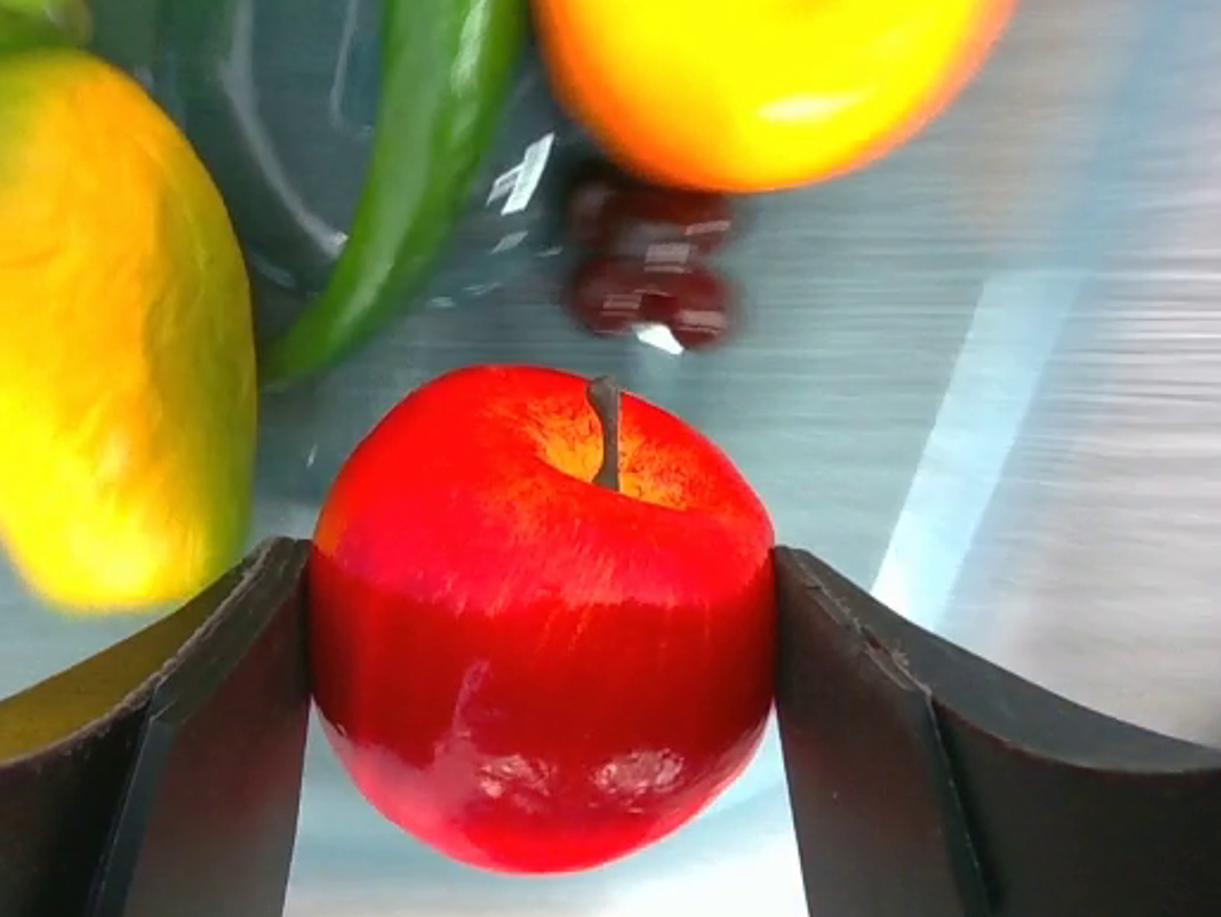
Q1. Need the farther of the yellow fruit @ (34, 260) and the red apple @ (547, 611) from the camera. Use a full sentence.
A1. In terms of distance to the camera, between the yellow fruit @ (34, 260) and the red apple @ (547, 611) the larger belongs to the yellow fruit.

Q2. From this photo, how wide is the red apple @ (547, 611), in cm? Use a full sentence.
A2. The span of the red apple @ (547, 611) from edge to edge is 6.4 centimetres.

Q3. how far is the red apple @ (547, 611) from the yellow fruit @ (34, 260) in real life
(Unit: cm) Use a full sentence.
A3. The actual distance between the yellow fruit @ (34, 260) and the red apple @ (547, 611) is close to 11.1 centimetres.

